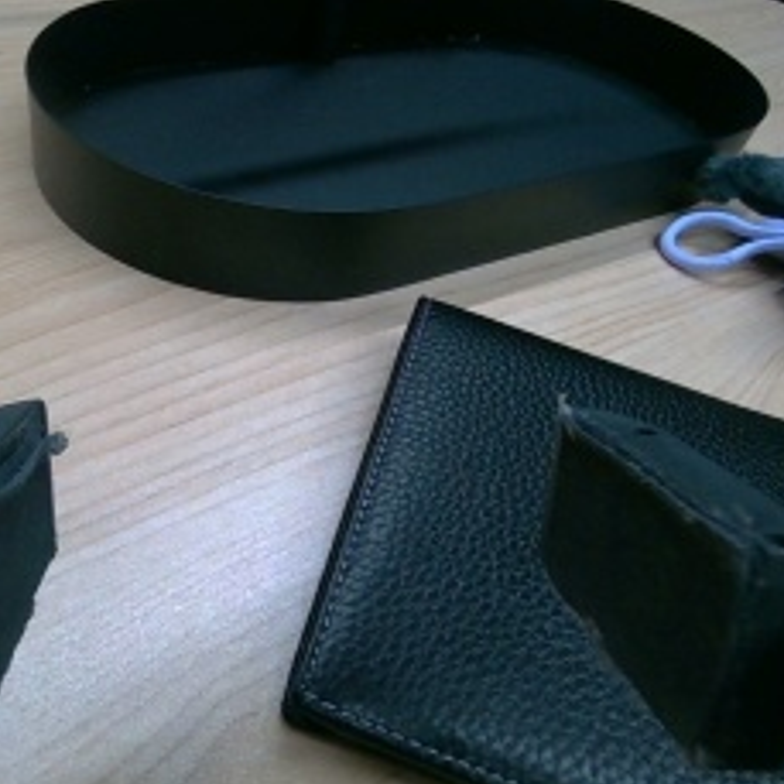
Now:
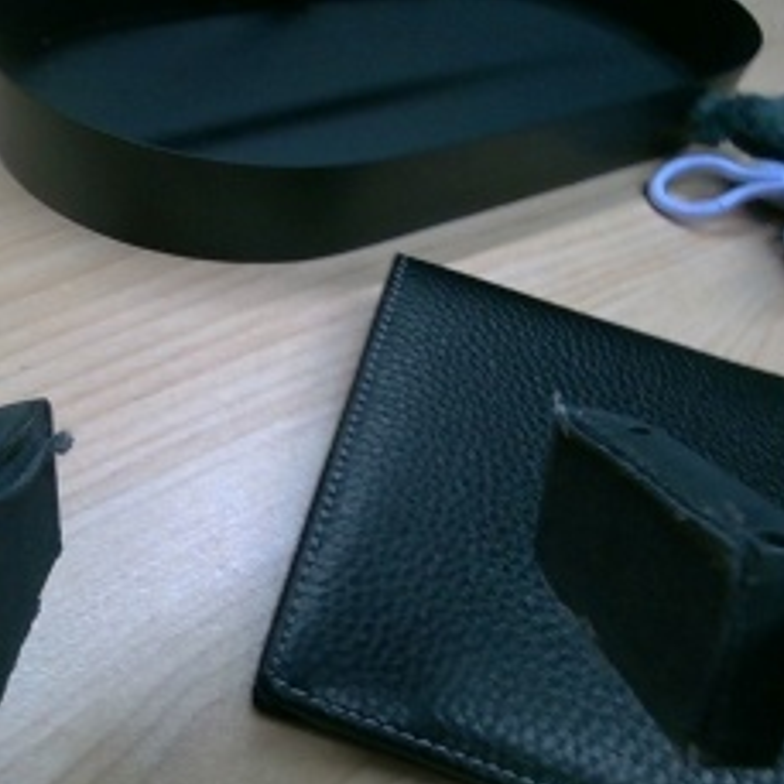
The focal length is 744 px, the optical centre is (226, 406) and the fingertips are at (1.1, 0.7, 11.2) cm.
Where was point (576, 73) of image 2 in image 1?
[591, 130]
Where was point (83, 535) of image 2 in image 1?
[122, 553]
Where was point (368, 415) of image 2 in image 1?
[393, 447]
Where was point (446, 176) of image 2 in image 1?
[468, 224]
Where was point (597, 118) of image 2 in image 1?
[612, 173]
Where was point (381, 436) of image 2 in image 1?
[407, 467]
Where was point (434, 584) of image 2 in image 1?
[457, 608]
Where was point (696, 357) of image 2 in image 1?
[706, 402]
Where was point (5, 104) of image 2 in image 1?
[49, 145]
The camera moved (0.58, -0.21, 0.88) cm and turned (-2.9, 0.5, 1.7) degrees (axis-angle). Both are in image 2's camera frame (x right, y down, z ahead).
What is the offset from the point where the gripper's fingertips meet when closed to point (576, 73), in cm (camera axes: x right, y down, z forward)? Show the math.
Same point in image 1: (591, 130)
Lens distortion: small
Without the rotation = (591, 130) rotated by (2.9, -0.5, -1.7) degrees = (581, 77)
Disparity in x = 581 - 576 = 5 px, too small to triangulate
Estimated depth: about 30.0 cm
Right of the camera: about 14.3 cm
Down from the camera: about -13.6 cm
From the fingertips = (right, down, depth) - fingertips = (14.3, -13.6, 30.0) - (1.1, 0.7, 11.2) = (13.2, -14.3, 18.8) cm
If I closed now, would that point be between the fingertips? no
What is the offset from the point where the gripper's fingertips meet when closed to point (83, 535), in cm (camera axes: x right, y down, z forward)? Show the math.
Same point in image 1: (122, 553)
Lens distortion: small
Without the rotation = (122, 553) rotated by (2.9, -0.5, -1.7) degrees = (120, 517)
Disparity in x = 120 - 83 = 37 px
Pixels from centre = 120 - 226 = -106 px
Depth = (focal length * move right - pixels from centre * move ahead) / disparity = (744 * 0.58 - (-106) * 0.88) / 37 = (431.52 - (-93.28)) / 37 = 524.8 / 37 = 14.2 cm
Right of the camera = (x - centre x) * depth / focal length = (83 - 226) * 14.2 / 744 = -2.7 cm
Down from the camera = (y - centre y) * depth / focal length = (535 - 406) * 14.2 / 744 = 2.5 cm
From the fingertips = (right, down, depth) - fingertips = (-2.7, 2.5, 14.2) - (1.1, 0.7, 11.2) = (-3.8, 1.8, 3.0) cm
If I closed now, would that point be between the fingertips? no
